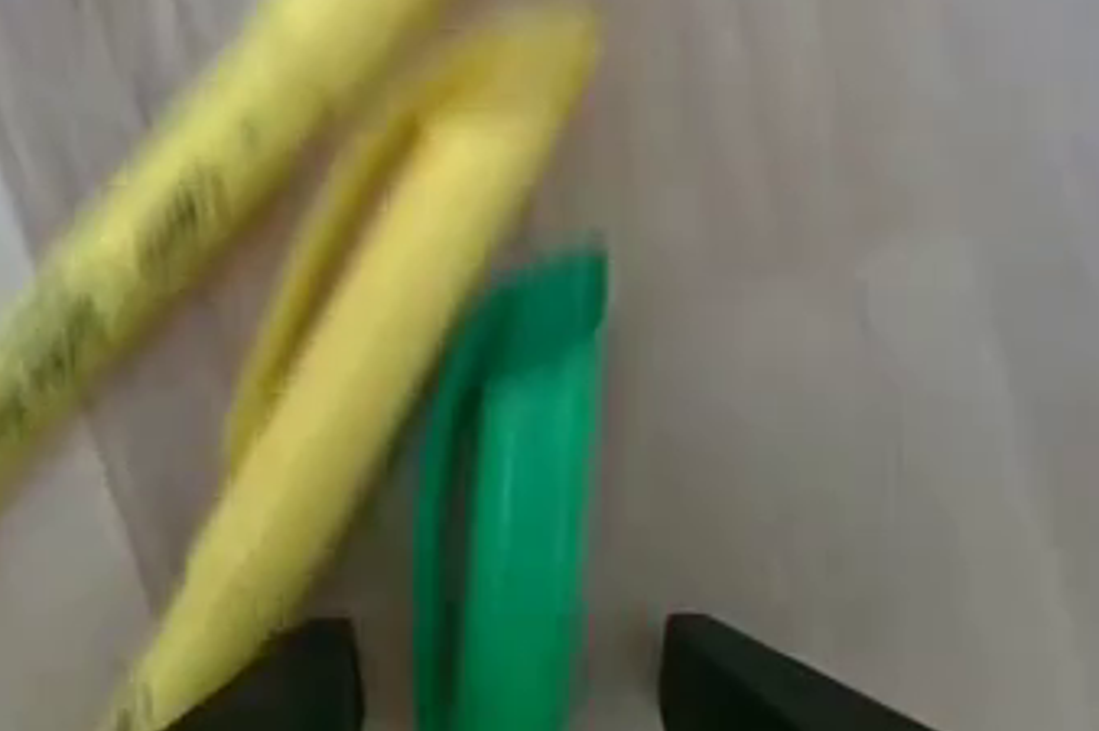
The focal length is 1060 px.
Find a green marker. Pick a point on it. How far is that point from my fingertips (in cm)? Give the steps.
Where the fingertips would meet: at (493, 652), depth ≈ 11.0 cm
Green marker: at (505, 638), depth ≈ 9.8 cm
Forward = object depth - fingertip depth = 9.8 - 11.0 = -1.2 cm
Right of the fingertips ≈ 0.0 cm
Down from the fingertips ≈ -0.3 cm
Total distance = sqrt(forward^2 + right^2 + down^2) = sqrt((-1.2)^2 + 0.0^2 + (-0.3)^2) = 1.2 cm
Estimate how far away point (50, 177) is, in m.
0.101
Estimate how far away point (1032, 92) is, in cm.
10.6
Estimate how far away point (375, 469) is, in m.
0.098
